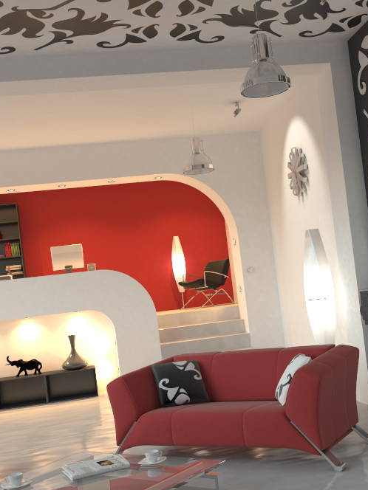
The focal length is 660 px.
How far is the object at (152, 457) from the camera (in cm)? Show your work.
Opposite edges: (138, 463), (166, 457)
Real size ≈ 17.3 cm
Apparent size = √((166 - 138)² + (463 - 457)²) = 29 px
Depth = focal length × real size / apparent size = 660 × 17.3 / 29 = 393.7 cm
